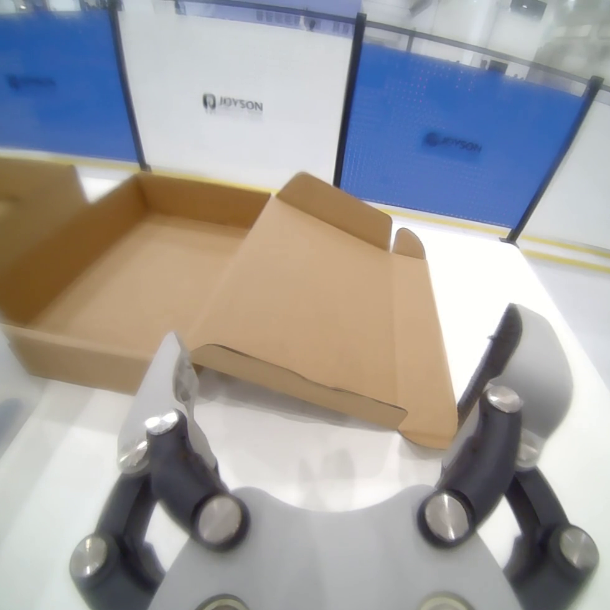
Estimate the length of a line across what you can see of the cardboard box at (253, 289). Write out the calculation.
Actual span ≈ 48.4 cm
Opposite edges: (30, 250), (438, 322)
Span in the image = √((438 - 30)² + (322 - 250)²) = 414 px
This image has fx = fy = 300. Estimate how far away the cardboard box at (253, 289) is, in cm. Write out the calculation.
Depth = focal length × actual span / span in the image = 300 × 48.4 / 414 = 35.1 cm
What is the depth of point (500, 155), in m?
2.06
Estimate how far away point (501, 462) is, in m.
0.07
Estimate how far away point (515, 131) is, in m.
1.95
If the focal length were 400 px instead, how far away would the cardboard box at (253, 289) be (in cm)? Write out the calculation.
Depth = focal length × actual span / span in the image = 400 × 48.4 / 414 = 46.8 cm
